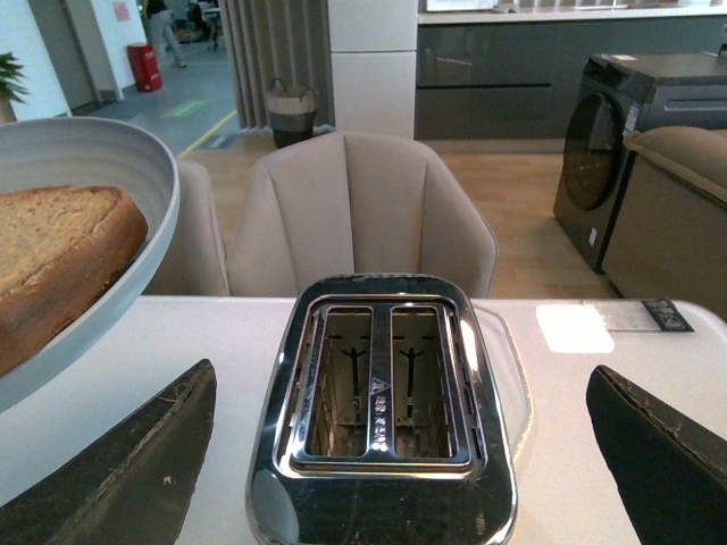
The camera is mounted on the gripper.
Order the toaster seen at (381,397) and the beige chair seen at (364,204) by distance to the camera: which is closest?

the toaster

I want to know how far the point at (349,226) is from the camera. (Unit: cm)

91.9 centimetres

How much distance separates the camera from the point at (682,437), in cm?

7.5 centimetres

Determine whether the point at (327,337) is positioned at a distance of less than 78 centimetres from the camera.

yes

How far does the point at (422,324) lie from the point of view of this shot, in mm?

389 millimetres

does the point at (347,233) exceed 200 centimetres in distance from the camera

no

